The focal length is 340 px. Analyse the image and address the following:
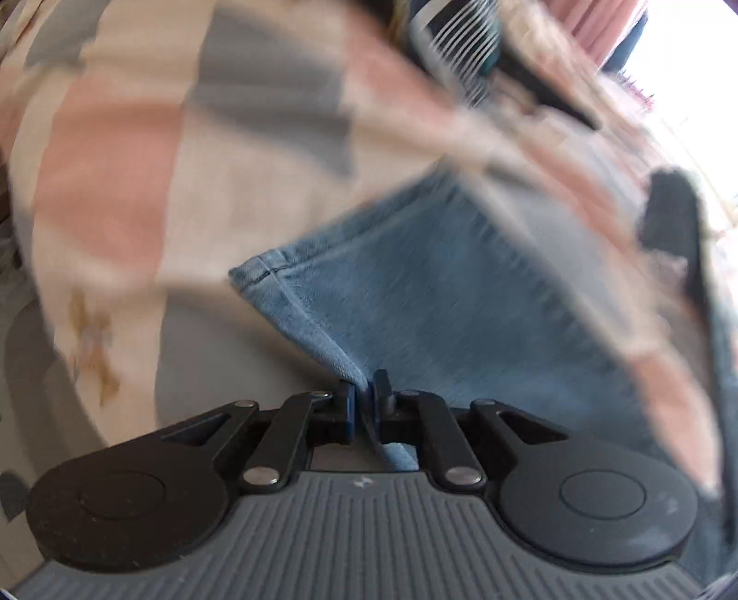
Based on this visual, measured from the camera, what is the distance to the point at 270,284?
0.153 m

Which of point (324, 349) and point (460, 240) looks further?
point (460, 240)

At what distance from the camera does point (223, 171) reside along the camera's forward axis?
18.4 cm

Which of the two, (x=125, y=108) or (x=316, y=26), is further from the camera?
(x=316, y=26)

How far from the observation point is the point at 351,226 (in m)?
0.180

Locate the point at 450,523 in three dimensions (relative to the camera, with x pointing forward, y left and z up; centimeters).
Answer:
(4.6, -1.4, -3.9)

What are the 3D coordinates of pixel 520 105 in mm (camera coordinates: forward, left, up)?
(395, -222, 264)

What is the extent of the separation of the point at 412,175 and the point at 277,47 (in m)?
0.154

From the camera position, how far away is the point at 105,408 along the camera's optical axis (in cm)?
13.0

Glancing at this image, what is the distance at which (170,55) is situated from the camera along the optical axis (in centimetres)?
18.7

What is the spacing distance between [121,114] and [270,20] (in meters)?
0.145

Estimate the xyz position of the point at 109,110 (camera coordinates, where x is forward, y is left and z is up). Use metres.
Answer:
(0.168, 0.183, 0.130)

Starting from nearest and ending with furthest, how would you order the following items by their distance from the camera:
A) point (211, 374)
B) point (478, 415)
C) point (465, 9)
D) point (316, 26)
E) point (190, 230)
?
1. point (478, 415)
2. point (211, 374)
3. point (190, 230)
4. point (316, 26)
5. point (465, 9)

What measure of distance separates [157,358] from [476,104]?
0.396 meters

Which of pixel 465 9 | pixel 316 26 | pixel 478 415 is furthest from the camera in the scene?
pixel 465 9

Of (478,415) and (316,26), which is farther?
(316,26)

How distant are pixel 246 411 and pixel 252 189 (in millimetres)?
140

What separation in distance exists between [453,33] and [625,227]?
320 mm

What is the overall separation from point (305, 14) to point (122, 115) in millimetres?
177

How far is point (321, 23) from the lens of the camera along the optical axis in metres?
0.232

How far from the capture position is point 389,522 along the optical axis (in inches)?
1.88

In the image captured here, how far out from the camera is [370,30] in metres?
0.265

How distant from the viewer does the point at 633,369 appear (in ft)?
0.713
